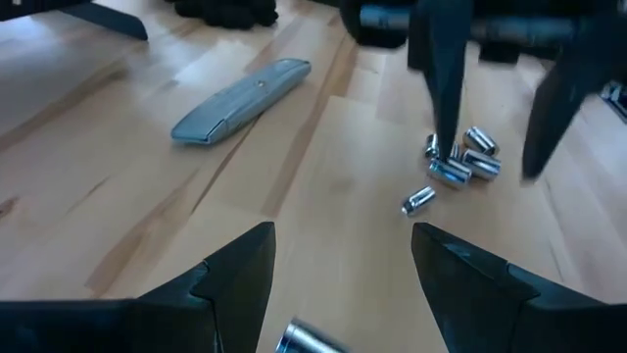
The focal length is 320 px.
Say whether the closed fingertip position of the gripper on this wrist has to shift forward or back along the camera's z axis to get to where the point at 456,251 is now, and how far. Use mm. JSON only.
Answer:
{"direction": "back", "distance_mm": 28}

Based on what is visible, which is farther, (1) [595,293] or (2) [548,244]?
(2) [548,244]

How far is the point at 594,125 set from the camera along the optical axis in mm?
336

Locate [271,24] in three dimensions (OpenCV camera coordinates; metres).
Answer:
(-0.055, -0.192, 0.389)

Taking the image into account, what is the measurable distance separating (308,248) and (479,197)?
13.1cm

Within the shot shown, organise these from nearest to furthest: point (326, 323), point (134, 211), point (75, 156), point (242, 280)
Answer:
point (242, 280)
point (326, 323)
point (134, 211)
point (75, 156)

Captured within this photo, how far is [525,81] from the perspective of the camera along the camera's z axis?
1.297 feet

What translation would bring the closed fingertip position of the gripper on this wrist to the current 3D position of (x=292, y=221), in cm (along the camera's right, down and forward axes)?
(-2.3, 0.4, 6.8)

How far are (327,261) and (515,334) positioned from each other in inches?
4.28

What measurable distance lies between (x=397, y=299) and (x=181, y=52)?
11.39 inches

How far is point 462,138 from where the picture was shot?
267 millimetres

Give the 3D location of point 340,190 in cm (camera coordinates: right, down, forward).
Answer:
(1.5, 0.7, 20.2)

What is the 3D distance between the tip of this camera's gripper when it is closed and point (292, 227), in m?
0.07

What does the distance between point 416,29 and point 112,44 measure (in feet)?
0.91

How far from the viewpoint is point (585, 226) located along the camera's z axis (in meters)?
0.21

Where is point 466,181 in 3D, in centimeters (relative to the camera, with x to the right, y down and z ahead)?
(10.4, 0.2, 21.8)

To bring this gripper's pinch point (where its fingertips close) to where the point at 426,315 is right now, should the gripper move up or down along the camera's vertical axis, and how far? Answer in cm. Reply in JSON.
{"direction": "down", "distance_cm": 4.5}

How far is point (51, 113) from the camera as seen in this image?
0.21 metres

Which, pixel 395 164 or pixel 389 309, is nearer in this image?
pixel 389 309

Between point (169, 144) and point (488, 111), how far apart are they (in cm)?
29.6

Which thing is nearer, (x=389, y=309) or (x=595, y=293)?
(x=389, y=309)

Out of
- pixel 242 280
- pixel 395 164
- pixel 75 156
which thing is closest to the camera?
pixel 242 280

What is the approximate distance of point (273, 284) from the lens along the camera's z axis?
0.488 ft

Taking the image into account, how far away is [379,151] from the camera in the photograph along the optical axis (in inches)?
9.39

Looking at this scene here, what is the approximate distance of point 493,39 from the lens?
173 millimetres

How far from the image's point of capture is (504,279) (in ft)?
0.22

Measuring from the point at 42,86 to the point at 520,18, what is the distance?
0.31 m
